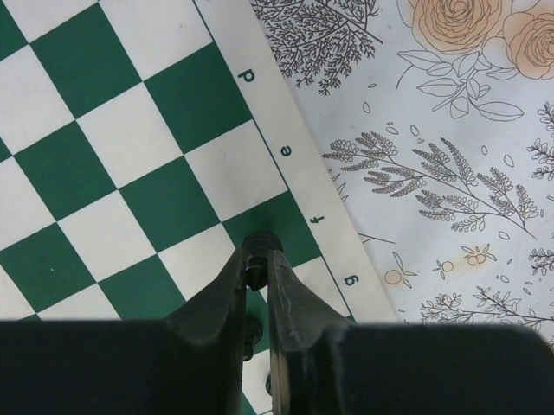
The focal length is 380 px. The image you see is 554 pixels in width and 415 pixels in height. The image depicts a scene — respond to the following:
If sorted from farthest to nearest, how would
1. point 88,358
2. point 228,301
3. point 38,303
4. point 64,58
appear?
point 38,303 → point 64,58 → point 228,301 → point 88,358

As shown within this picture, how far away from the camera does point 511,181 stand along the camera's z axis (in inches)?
7.19

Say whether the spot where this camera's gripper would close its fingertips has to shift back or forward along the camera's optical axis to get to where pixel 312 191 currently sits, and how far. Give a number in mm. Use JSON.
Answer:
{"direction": "forward", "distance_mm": 31}

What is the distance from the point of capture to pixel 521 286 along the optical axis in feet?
0.644

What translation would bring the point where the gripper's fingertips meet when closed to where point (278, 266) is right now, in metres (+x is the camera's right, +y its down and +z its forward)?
(0.008, -0.001, -0.029)

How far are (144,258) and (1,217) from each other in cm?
7.4

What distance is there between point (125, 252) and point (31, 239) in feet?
0.157

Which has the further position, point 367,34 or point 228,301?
point 367,34

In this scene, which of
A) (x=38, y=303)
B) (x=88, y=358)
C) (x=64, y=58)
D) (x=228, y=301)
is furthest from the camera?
(x=38, y=303)

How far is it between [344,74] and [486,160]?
3.10 inches

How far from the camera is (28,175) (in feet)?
0.573

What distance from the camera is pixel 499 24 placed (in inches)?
6.50

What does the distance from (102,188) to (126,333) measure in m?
0.163

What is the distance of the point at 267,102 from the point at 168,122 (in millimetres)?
46

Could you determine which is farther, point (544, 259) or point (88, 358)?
point (544, 259)

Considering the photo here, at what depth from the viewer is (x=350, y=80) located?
169 millimetres

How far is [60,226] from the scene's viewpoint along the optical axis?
7.14 inches

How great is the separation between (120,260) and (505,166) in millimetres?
193

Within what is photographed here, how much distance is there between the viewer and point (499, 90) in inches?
6.77

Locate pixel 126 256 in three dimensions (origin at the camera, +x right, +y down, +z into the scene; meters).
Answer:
(-0.076, 0.025, 0.186)

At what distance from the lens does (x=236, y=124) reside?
17.1cm

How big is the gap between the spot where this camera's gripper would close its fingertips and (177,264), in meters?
0.059

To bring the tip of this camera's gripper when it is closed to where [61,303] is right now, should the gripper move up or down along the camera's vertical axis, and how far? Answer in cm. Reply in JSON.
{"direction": "down", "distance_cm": 3.1}

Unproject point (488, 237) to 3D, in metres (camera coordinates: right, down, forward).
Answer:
(0.105, 0.015, 0.189)

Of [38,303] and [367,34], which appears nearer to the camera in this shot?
[367,34]

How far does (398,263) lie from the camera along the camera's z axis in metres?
0.192

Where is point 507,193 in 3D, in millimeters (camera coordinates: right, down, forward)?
(111, -7, 184)
